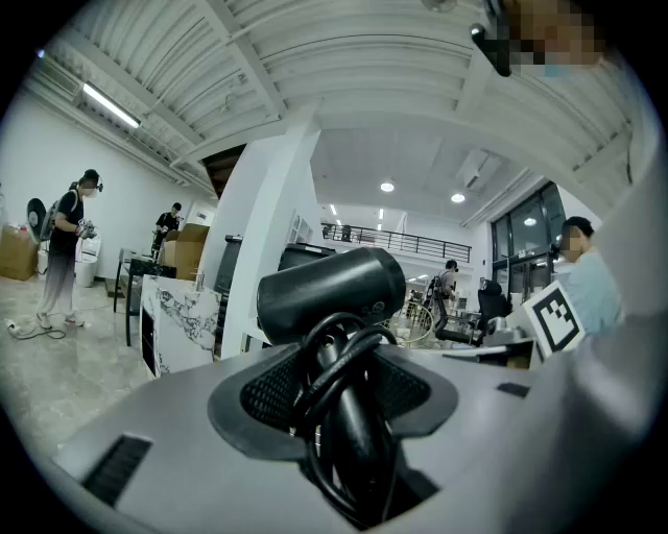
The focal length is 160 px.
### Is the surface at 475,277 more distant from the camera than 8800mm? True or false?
false

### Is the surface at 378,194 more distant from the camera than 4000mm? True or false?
true

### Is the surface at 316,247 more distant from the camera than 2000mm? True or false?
false

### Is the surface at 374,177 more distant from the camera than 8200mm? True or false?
false

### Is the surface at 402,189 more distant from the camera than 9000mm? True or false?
false

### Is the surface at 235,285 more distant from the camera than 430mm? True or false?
true

